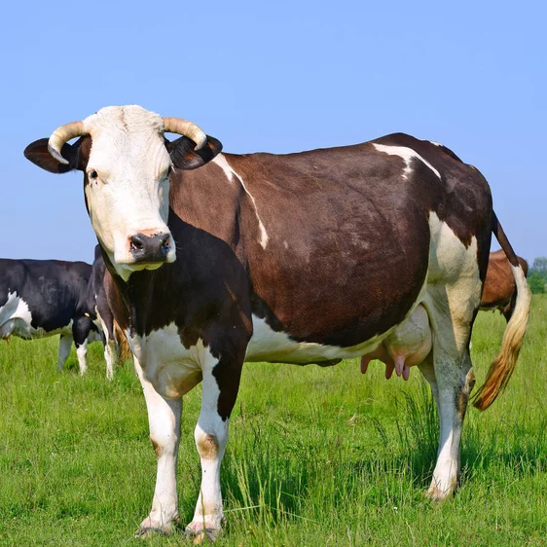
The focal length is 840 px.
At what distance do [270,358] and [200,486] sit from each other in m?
0.91

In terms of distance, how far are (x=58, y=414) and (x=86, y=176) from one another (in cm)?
437

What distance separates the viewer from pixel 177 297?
4908 millimetres

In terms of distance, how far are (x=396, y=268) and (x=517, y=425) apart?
211 centimetres

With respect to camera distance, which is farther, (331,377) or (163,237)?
(331,377)

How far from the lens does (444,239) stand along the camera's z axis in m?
6.30

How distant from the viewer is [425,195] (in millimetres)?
6214

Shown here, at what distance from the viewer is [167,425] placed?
528 cm

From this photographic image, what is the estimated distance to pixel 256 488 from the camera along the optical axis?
5.40m

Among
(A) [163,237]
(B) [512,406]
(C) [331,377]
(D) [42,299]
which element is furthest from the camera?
(D) [42,299]

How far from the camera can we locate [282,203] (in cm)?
545

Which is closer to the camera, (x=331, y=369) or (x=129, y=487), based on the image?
(x=129, y=487)

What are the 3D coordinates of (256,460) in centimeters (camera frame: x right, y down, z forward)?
(-11, 123, 554)

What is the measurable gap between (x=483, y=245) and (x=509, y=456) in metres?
1.61

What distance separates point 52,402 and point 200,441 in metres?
4.68

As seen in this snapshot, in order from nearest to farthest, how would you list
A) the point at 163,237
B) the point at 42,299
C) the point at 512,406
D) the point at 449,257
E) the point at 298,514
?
the point at 163,237 < the point at 298,514 < the point at 449,257 < the point at 512,406 < the point at 42,299

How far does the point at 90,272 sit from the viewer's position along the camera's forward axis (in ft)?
56.2

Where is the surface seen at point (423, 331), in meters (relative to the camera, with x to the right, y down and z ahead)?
(1.14, 0.44, 6.42)

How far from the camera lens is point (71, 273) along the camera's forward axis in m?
16.6

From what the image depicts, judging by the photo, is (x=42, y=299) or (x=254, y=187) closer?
(x=254, y=187)

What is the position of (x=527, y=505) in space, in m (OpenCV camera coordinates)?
(1.57, 1.44, 5.25)

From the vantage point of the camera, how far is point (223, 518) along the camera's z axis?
4927 millimetres

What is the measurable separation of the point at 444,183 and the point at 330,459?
2.40m
